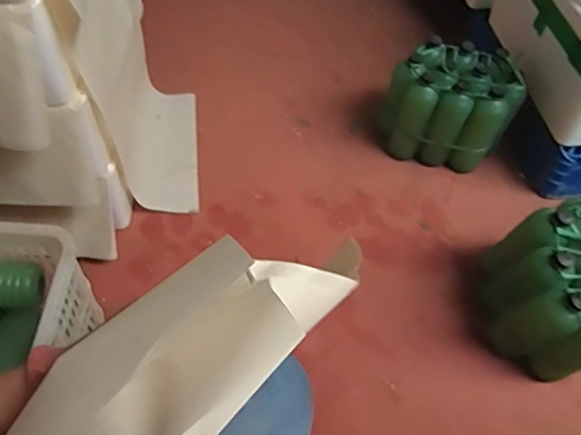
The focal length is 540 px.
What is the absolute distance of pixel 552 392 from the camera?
96.3cm

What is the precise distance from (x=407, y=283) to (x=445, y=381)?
0.641 feet

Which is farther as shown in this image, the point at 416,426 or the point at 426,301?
the point at 426,301

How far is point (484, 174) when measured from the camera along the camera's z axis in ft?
4.149

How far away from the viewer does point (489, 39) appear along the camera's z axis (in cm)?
140.4

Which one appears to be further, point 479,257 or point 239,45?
point 239,45

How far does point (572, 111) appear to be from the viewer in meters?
1.068

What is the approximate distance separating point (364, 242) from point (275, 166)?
291mm

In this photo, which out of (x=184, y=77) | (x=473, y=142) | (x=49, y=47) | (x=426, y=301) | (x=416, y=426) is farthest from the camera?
(x=184, y=77)

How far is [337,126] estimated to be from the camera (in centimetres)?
133.7

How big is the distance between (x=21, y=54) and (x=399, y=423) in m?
0.826

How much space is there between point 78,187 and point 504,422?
834 mm

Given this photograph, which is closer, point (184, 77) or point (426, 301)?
point (426, 301)

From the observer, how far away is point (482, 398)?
0.952 meters

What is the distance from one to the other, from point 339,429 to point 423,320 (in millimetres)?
256

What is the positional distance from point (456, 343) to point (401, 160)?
0.450 metres

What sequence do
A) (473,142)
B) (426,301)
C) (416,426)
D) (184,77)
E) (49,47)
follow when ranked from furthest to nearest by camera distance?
(184,77) → (473,142) → (426,301) → (416,426) → (49,47)

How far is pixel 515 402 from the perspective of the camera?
0.954m

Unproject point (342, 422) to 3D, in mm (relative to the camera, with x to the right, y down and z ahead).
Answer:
(88, 348, 932)

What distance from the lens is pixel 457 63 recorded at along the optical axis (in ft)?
3.824

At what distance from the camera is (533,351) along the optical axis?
36.97 inches

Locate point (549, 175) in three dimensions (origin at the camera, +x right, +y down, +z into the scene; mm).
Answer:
(558, -90, 1186)

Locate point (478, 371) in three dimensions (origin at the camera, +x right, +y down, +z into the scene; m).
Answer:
(0.332, 0.273, 0.977)
